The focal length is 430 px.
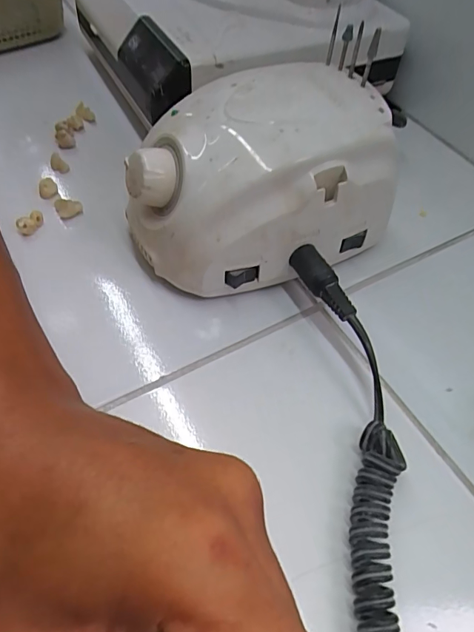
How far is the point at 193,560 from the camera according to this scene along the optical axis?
9.9cm

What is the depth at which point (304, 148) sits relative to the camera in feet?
0.670

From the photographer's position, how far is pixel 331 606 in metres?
0.163

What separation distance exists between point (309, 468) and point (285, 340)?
0.067m

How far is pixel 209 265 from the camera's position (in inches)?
8.62

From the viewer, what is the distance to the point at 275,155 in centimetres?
20.1

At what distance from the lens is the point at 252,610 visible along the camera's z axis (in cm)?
10.0

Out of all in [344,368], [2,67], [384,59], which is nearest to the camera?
[344,368]

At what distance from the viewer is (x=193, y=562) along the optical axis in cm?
9.9

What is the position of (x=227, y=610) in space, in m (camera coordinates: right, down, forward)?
(-0.002, 0.067, 0.097)

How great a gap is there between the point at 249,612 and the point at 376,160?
20.4cm

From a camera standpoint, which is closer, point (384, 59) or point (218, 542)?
point (218, 542)

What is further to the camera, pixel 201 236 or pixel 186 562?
pixel 201 236

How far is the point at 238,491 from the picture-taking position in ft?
0.402

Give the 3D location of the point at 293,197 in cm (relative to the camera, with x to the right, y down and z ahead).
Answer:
(2.7, -5.7, 20.6)

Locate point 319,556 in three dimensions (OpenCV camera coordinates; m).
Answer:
(0.034, 0.099, 0.175)

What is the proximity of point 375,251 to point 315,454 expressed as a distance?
0.136m

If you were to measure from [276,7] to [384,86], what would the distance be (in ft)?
0.348

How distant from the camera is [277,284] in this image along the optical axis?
24.9 cm

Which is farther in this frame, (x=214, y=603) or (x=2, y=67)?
(x=2, y=67)

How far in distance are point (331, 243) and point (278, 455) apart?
11.7 centimetres

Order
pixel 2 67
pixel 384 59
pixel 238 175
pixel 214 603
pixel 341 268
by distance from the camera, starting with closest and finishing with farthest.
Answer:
pixel 214 603 < pixel 238 175 < pixel 341 268 < pixel 384 59 < pixel 2 67
